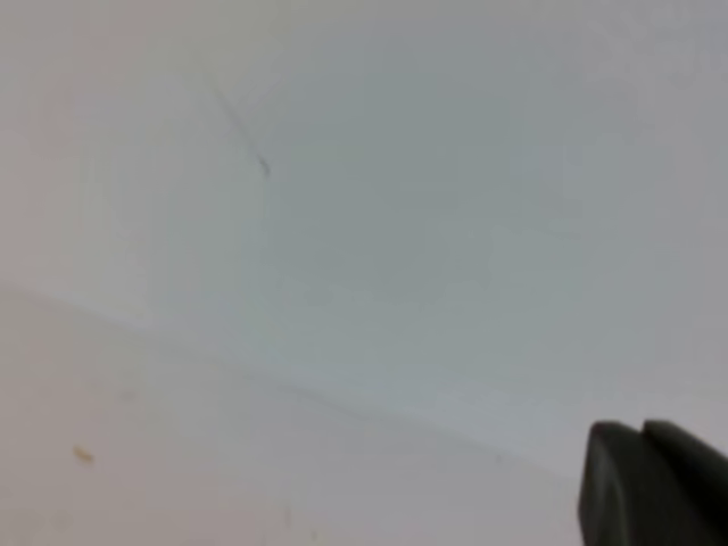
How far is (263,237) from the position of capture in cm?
63.5

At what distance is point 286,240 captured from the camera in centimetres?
63.3

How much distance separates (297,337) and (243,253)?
99mm

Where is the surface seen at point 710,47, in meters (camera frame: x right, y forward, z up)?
(0.240, 0.466, 0.165)

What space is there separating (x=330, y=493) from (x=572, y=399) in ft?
0.81

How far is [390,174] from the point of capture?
0.57 m

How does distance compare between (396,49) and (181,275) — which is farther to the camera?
(181,275)

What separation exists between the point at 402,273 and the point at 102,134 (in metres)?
0.29

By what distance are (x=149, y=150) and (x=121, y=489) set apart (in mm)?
283

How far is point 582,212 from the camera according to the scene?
55.5cm

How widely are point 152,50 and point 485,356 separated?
39.5cm

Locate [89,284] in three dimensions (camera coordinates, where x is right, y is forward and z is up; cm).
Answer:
(-25.8, 68.4, 0.8)

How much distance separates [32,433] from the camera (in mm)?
558

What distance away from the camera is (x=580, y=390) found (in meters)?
0.66

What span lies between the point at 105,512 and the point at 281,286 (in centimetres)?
24.9

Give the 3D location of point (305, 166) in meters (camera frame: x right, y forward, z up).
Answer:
(-0.039, 0.584, 0.107)

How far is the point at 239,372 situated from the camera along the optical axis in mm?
697

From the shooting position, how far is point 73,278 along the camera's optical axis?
2.242 feet

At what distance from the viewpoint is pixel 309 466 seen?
621mm
